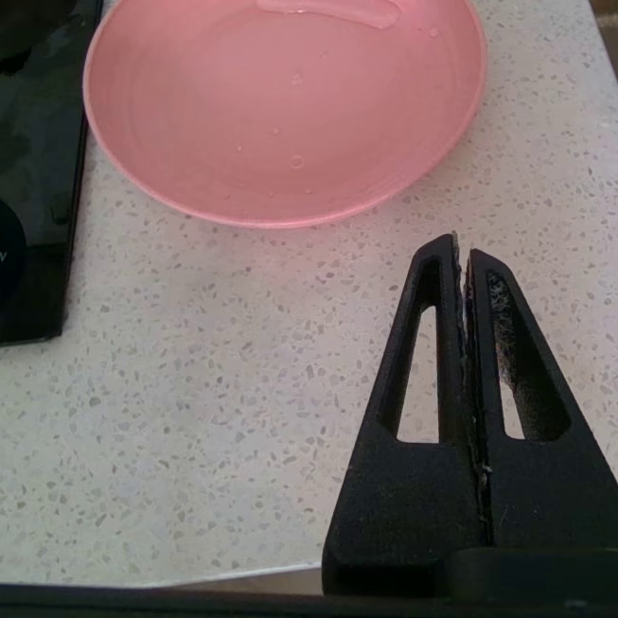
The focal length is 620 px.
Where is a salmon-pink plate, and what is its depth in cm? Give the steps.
Pixel: (287, 79)
Edge pixels: (83, 82), (484, 82)
Span in the image = 484 - 83 = 401 px
Actual span ≈ 20.3 cm
Depth = focal length * actual span / span in the image = 620 * 20.3 / 401 = 31.4 cm
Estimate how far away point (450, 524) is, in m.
0.077
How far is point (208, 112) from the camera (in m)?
0.333
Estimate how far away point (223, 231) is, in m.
0.301
